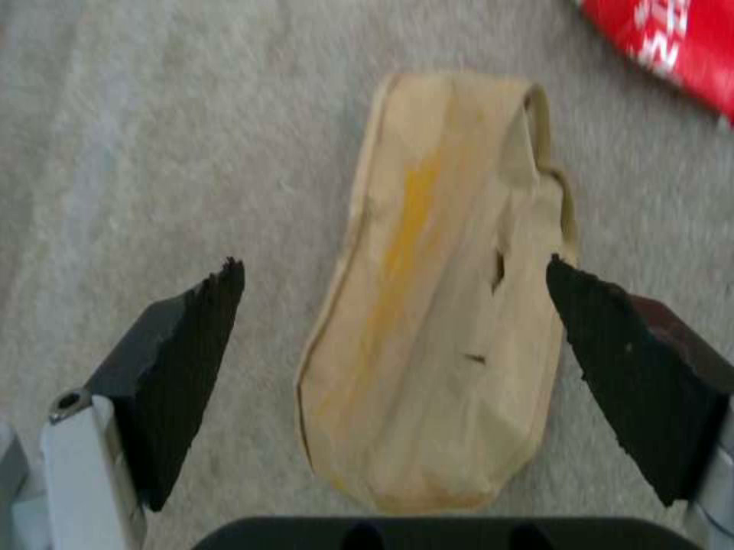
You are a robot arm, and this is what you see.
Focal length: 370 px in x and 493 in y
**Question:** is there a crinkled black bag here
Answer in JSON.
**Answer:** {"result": false}

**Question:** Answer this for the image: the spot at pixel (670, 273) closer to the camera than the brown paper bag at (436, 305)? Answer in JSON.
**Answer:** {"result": false}

